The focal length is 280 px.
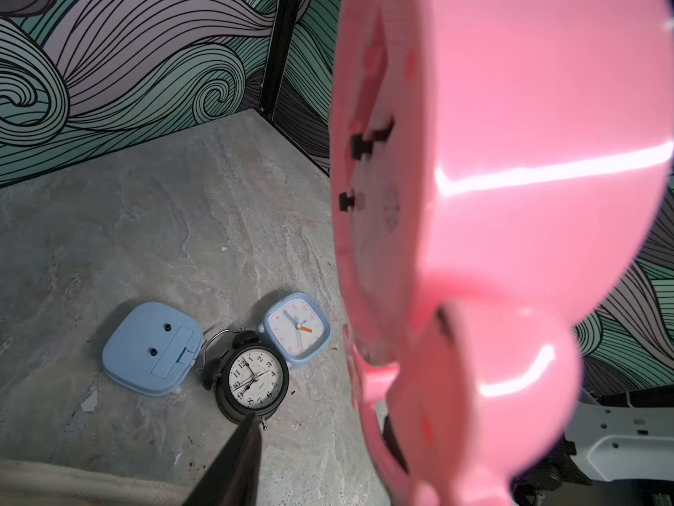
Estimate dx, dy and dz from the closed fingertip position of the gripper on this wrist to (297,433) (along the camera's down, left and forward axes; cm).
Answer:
(16.9, 4.7, 26.9)

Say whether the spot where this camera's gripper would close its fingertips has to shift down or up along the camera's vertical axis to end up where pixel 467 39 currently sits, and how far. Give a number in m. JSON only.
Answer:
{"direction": "up", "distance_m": 0.079}

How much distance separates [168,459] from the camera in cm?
29.7

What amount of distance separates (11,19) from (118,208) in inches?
8.72

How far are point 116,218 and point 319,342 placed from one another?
35.3 centimetres

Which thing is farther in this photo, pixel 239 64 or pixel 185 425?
pixel 239 64

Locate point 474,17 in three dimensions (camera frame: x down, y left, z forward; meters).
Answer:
(-0.030, -0.018, 0.040)

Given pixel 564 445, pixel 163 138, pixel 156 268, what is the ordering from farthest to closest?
pixel 163 138 > pixel 156 268 > pixel 564 445

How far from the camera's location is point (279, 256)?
1.631ft

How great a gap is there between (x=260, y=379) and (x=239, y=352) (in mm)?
42

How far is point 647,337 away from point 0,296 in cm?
101.1

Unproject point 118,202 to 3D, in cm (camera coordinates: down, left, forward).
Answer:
(-7.3, 34.3, 42.6)

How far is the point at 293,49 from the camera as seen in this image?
2.098ft

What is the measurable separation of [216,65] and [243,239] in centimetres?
34.6

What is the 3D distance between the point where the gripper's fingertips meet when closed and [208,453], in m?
0.31

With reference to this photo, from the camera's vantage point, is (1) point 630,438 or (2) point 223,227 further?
(2) point 223,227

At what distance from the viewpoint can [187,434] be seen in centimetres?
31.6

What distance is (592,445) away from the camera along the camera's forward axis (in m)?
0.32

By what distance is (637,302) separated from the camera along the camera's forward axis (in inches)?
21.32

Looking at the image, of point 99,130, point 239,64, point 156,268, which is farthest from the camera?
point 239,64

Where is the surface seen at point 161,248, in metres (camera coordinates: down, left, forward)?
(-0.006, 0.267, 0.416)

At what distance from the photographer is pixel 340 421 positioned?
0.39 metres

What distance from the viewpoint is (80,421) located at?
0.927 feet

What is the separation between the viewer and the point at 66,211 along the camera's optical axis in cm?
38.7

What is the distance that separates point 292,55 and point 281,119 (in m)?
0.14

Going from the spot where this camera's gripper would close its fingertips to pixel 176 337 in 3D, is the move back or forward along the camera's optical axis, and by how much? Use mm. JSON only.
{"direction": "forward", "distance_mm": 237}

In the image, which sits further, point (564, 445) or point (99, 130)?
point (99, 130)
